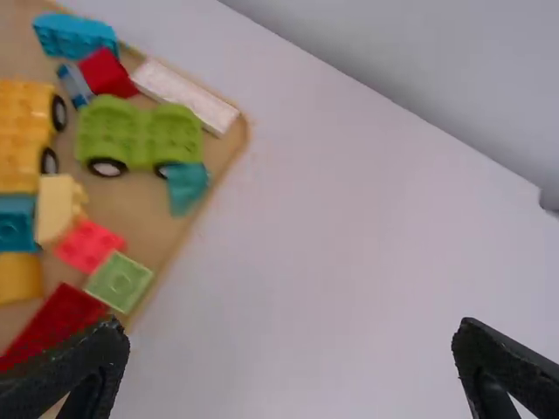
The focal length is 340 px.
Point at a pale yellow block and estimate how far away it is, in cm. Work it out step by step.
Position in the image: (57, 209)
Opposite edges: (58, 241), (64, 174)
Apparent size = sqrt((64 - 58)^2 + (241 - 174)^2) = 67 px
True size ≈ 4.7 cm
Distance from the camera = focal length * true size / apparent size = 340 * 4.7 / 67 = 23.9 cm
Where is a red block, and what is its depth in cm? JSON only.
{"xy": [61, 326], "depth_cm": 21.2}
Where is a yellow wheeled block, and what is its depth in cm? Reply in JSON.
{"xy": [22, 134], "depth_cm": 24.4}
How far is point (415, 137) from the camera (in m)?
0.392
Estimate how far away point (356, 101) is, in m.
0.389
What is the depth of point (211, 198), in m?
0.296
